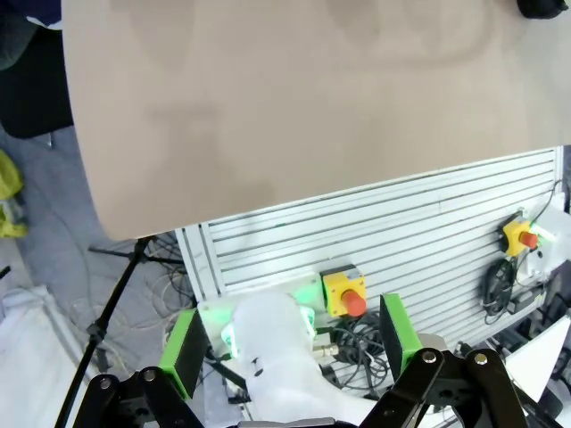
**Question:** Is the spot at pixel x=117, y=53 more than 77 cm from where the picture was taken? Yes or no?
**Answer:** no

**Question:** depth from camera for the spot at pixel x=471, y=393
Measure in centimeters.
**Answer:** 8.4 cm

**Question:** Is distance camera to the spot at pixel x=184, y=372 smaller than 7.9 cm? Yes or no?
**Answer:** no

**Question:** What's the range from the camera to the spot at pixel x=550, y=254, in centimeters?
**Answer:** 67.9 cm

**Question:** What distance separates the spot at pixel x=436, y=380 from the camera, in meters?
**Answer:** 0.089 m

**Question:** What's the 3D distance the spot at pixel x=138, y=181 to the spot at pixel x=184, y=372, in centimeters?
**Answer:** 32.2 cm

